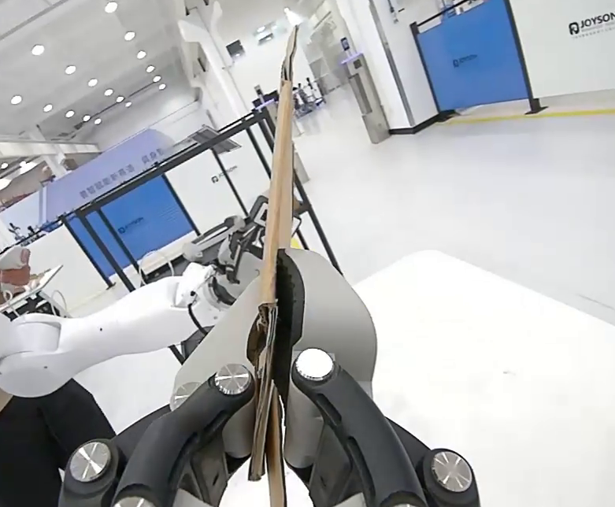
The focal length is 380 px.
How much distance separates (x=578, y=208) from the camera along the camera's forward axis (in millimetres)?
1939

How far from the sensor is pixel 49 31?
4.194 meters

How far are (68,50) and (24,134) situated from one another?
134.2cm

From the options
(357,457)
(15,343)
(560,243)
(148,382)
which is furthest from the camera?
(148,382)

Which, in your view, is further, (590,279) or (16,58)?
(16,58)

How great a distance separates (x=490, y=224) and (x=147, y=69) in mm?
5140

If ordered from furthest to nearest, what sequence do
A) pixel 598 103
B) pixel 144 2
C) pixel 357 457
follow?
pixel 144 2, pixel 598 103, pixel 357 457

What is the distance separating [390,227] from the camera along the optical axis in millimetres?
2720

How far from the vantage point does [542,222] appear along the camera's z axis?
1.976 metres

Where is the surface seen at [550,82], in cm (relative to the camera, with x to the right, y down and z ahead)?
(201.4, -142.6, 323.3)

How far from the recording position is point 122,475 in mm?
69

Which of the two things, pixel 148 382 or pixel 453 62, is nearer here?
pixel 148 382

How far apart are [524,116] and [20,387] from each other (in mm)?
4069

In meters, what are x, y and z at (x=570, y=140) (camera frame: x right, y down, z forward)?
(1.804, -0.777, 2.678)

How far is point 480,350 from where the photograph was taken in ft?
1.690

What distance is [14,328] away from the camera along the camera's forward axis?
1.679ft

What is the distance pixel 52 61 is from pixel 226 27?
2.318 metres

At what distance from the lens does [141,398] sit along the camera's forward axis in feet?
6.748

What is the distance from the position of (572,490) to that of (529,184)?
2424 millimetres

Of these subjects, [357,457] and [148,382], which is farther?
[148,382]

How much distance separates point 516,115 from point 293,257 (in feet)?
13.815

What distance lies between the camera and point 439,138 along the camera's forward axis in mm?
4144

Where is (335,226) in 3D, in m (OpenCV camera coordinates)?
(0.181, -0.208, 3.282)
